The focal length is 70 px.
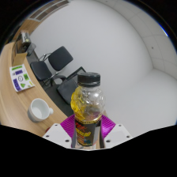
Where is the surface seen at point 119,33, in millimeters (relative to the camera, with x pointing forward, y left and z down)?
(1062, -681, -1238)

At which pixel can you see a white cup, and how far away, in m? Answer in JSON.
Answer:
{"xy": [39, 110], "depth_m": 0.249}

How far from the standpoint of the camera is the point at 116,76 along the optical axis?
56.11 inches

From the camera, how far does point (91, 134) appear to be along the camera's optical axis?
0.109 metres

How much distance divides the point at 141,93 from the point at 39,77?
180.7 centimetres

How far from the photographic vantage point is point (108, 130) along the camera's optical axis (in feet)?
0.267

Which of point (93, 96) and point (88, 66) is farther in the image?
point (88, 66)

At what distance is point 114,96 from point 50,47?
1.962 m

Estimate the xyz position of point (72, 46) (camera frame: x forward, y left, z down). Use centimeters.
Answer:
(124.4, 35.4, -89.2)

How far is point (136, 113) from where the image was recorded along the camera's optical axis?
2.896 ft

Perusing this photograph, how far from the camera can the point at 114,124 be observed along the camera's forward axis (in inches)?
3.75

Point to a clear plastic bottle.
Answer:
(87,101)

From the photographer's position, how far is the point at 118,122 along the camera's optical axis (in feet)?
3.291

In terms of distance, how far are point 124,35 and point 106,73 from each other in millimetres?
1083

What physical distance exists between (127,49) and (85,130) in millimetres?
1687

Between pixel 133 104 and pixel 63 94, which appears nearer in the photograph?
pixel 63 94

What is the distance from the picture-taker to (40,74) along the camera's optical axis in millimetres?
822

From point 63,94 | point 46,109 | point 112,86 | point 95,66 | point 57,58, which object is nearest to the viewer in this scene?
point 46,109

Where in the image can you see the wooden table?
(17, 93)

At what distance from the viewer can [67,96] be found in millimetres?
943
